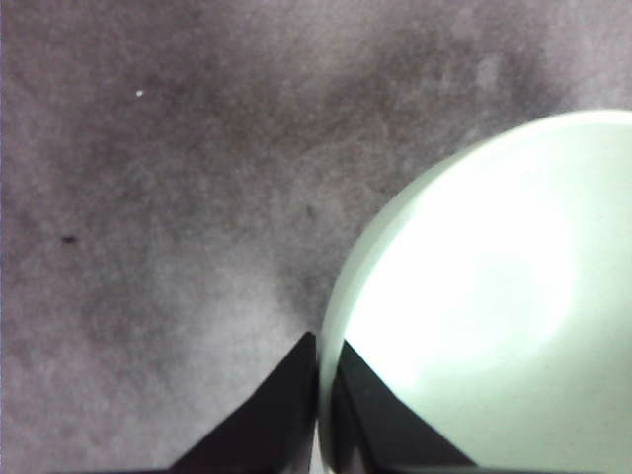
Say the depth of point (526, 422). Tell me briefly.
Seen from the camera, point (526, 422) lies at a depth of 14.7 cm.
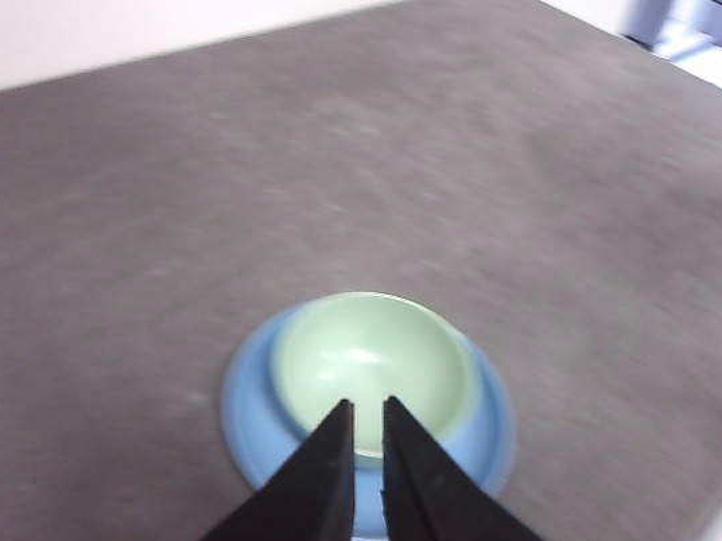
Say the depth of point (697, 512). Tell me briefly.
Seen from the camera, point (697, 512) lies at a depth of 42.9 cm.
